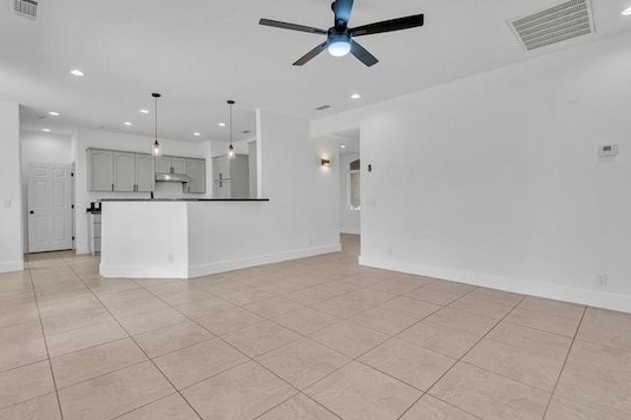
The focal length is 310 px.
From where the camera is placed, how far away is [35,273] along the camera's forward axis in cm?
504

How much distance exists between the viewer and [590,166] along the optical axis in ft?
11.4

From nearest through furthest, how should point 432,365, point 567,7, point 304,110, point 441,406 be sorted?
point 441,406, point 432,365, point 567,7, point 304,110

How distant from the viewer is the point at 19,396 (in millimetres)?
1847

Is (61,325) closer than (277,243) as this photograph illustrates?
Yes

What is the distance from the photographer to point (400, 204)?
5.12 meters

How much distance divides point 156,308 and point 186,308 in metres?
0.33

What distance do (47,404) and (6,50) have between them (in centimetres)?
376

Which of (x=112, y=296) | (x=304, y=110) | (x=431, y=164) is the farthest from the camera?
(x=304, y=110)

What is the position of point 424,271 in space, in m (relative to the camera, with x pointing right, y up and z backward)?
(1.65, -0.93, -4.83)

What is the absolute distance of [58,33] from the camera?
2987mm

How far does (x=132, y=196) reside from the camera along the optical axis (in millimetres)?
7794

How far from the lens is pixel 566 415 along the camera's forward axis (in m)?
1.76

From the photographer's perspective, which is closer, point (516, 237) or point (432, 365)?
point (432, 365)

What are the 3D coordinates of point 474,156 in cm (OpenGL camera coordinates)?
(217, 74, -432)

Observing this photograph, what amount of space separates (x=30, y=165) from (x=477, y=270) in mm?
9317

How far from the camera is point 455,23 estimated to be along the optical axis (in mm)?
2968

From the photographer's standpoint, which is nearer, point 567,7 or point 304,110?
point 567,7

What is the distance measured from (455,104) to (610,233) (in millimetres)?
2317

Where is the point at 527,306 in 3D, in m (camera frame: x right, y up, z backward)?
(2.30, -1.04, -3.49)

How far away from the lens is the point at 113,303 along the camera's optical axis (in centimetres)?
351

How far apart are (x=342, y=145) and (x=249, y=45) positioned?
5061mm

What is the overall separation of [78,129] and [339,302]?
7.09 m
